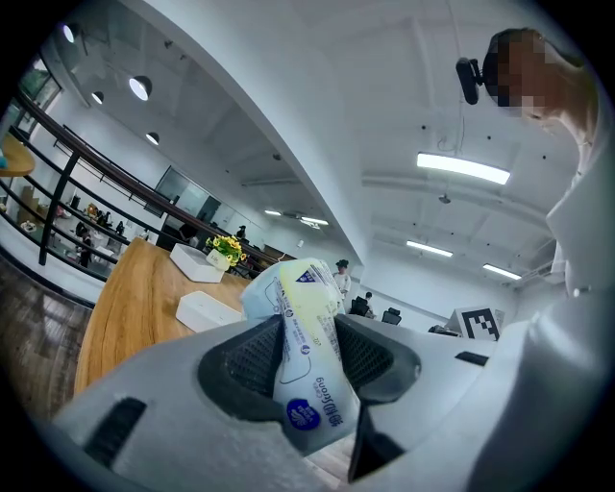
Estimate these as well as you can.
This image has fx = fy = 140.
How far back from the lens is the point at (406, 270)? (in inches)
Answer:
The point at (406, 270) sits about 170.5in away.
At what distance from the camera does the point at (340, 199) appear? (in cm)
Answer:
About 264.4cm from the camera.
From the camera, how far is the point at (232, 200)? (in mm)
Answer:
It's about 6052mm away.
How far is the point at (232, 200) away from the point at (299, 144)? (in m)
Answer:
Roughly 5.665m in a straight line.
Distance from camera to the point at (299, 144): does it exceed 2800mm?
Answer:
nope
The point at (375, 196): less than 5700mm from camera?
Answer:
yep
